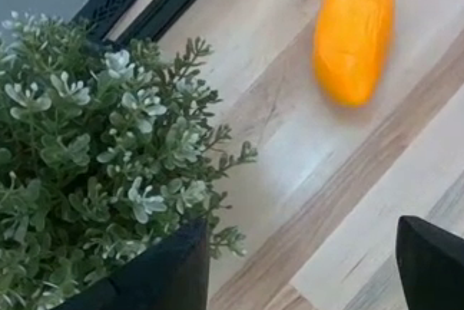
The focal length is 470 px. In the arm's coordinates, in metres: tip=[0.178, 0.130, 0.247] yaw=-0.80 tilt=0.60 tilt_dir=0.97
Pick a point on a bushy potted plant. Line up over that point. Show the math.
Bushy potted plant: at (62, 167)
Going straight down, the gripper lands at: (320, 260)
Offset right in the picture ≈ -0.108 m
Offset up in the picture ≈ 0.038 m
Picture right, in the arm's axes = (cos(yaw), sin(yaw)) = (cos(-0.80), sin(-0.80)) = (0.697, -0.717)
Picture up, in the arm's axes = (-sin(yaw), cos(yaw)) = (0.717, 0.697)
Move = offset right × picture right + offset up × picture up = -0.108 × (0.697, -0.717) + 0.038 × (0.717, 0.697) = (-0.048, 0.104) m
Target = tip + move = (0.178, 0.130) + (-0.048, 0.104) = (0.130, 0.234) m
Distance to move = √((-0.048)² + 0.104²) = 0.115 m
Already lined up (within 0.02 m)? 0.115 ≥ 0.02, so no
